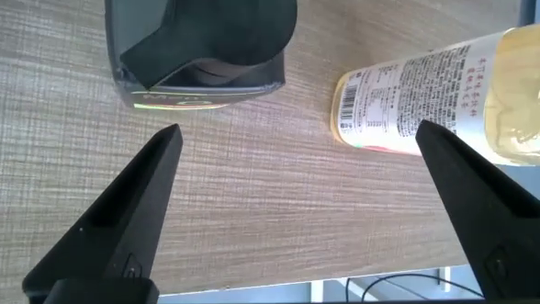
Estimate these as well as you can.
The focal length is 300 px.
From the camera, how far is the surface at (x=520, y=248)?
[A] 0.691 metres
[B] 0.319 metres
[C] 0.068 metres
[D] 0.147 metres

C

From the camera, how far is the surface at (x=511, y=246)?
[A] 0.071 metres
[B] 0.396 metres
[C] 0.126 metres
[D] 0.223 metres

A

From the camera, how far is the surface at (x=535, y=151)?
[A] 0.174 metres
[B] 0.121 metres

B

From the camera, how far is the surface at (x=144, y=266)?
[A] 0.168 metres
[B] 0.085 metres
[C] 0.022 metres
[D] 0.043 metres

B

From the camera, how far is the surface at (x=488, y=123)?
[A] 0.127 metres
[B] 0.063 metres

A

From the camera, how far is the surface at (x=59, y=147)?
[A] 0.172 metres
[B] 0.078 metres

A

